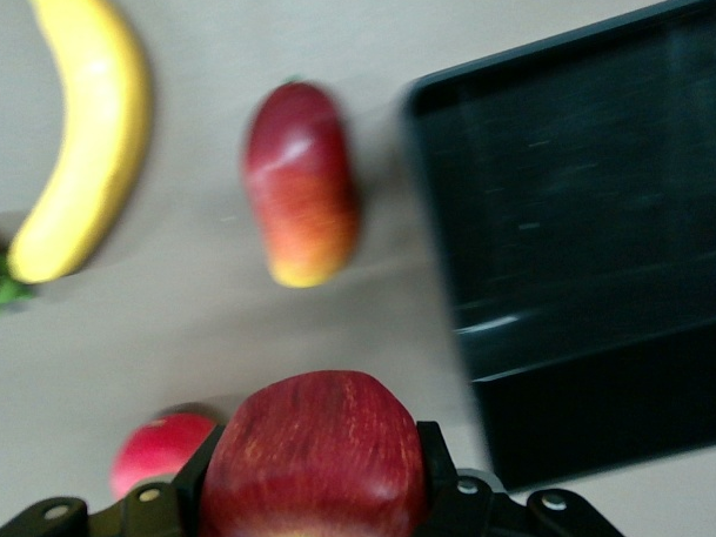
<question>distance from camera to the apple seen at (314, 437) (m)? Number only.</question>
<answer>0.118</answer>
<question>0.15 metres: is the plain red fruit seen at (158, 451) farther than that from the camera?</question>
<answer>yes</answer>
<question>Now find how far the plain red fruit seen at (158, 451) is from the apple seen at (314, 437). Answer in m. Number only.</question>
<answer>0.244</answer>
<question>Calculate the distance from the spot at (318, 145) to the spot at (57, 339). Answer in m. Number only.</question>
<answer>0.254</answer>
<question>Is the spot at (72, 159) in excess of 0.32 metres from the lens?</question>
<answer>no</answer>
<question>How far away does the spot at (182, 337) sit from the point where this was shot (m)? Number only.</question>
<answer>0.335</answer>
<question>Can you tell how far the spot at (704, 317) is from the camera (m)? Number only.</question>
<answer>0.340</answer>
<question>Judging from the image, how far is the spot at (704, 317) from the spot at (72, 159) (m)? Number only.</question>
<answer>0.440</answer>
